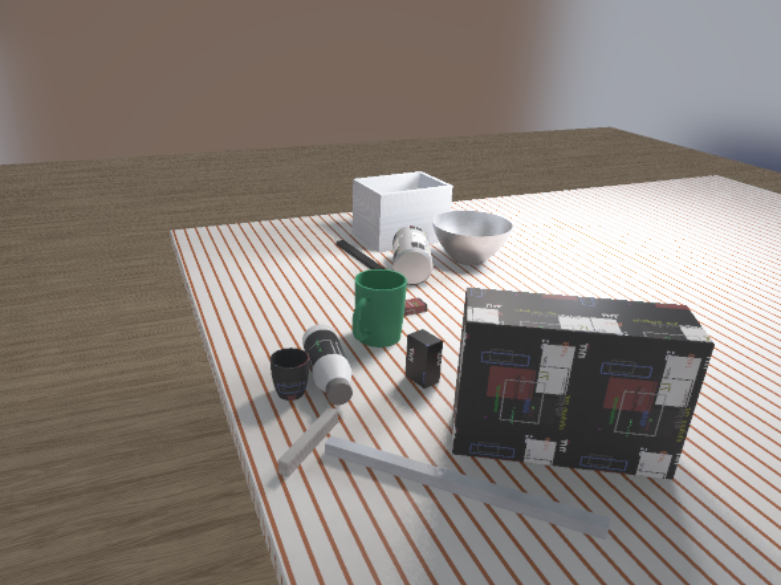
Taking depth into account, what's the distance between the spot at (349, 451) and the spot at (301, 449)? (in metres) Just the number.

0.050

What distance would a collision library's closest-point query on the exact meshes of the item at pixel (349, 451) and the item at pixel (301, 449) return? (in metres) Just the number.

0.013

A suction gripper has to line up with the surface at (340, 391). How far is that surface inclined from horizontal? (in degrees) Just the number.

89

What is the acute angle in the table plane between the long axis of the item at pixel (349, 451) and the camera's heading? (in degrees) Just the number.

71

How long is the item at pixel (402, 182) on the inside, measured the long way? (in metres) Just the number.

0.143

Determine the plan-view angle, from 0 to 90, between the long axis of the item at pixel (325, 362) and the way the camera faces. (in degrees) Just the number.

18

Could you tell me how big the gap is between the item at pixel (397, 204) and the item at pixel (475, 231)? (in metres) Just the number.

0.024

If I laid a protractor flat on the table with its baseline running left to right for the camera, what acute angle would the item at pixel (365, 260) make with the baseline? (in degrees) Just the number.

58

